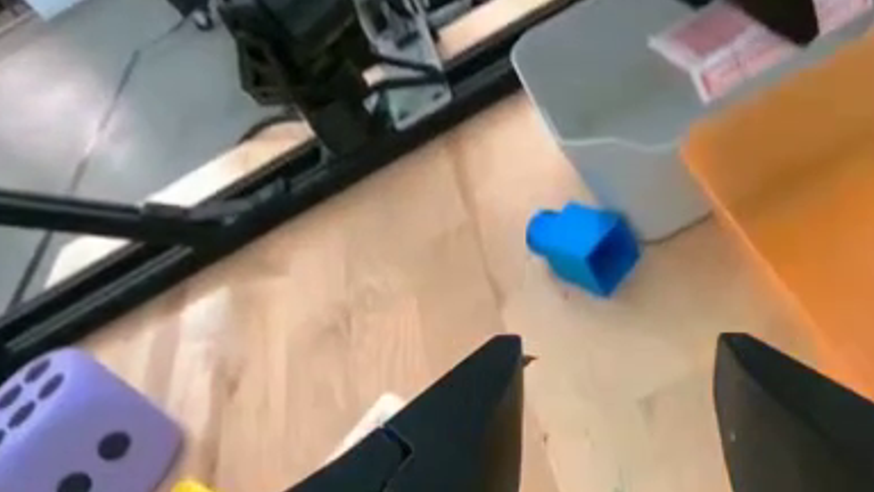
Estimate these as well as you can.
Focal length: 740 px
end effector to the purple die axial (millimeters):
232
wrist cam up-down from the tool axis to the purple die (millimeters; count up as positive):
-183
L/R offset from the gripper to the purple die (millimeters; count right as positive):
-264
